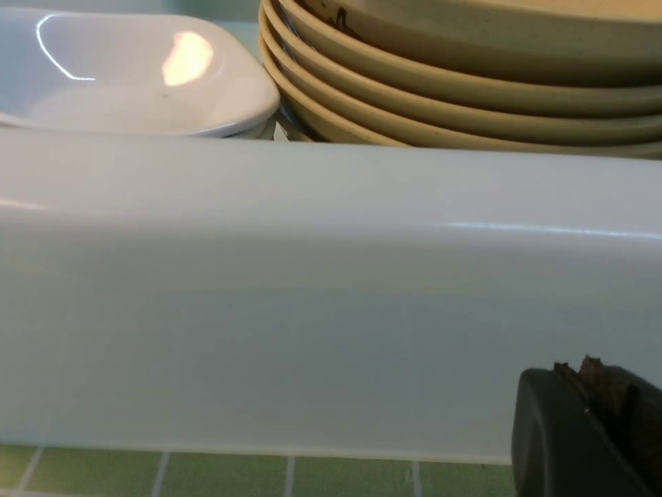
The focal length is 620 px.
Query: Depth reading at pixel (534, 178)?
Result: 15.8 centimetres
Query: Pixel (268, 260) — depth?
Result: 14.9 centimetres
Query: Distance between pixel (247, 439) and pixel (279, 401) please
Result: 3.3 centimetres
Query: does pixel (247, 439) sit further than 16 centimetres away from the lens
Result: yes
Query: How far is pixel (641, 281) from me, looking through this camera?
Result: 15.2 centimetres
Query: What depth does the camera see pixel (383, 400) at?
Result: 20.3 centimetres
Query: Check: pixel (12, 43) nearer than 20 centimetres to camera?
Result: no
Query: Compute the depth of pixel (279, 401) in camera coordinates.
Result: 20.6 centimetres
